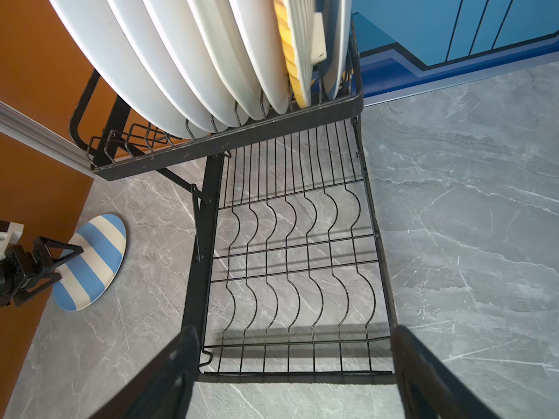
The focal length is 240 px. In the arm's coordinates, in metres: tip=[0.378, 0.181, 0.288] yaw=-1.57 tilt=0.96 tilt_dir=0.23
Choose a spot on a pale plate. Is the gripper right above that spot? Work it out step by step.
Pale plate: at (170, 13)
Spot straight below the gripper: (356, 332)
Offset right in the image ≈ -0.057 m
Offset up in the image ≈ 0.150 m
Image right, in the arm's axes = (cos(yaw), sin(yaw)) = (cos(-1.57), sin(-1.57)) = (0.001, -1.000)
Image up, in the arm's axes = (-sin(yaw), cos(yaw)) = (1.000, 0.001)
Move = offset right * image right + offset up * image up = -0.057 * (0.001, -1.000) + 0.150 * (1.000, 0.001) = (0.150, 0.057) m
Goal = tip + move = (0.378, 0.181) + (0.150, 0.057) = (0.528, 0.238) m
Length of the move = sqrt(0.150^2 + 0.057^2) = 0.160 m
Lined up (within 0.02 m)? 0.160 >= 0.02, so no
